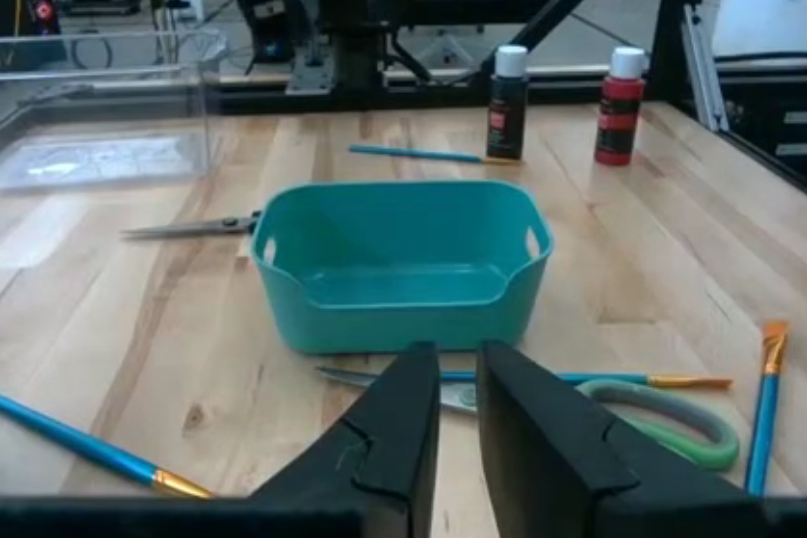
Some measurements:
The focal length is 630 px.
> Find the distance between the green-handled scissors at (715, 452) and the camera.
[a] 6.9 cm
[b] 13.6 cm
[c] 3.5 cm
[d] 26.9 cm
d
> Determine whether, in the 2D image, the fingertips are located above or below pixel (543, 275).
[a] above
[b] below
b
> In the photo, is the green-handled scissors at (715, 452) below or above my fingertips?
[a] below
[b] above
a
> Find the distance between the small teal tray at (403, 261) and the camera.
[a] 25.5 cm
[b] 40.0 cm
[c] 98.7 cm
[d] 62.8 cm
b
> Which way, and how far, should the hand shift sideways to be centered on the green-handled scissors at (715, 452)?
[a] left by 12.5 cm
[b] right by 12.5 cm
b
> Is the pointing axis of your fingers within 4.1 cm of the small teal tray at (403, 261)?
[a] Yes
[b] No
b
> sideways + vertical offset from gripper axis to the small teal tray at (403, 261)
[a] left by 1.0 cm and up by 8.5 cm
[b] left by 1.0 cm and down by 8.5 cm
b
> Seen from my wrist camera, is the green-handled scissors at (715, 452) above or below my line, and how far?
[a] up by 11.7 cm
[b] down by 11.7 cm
b
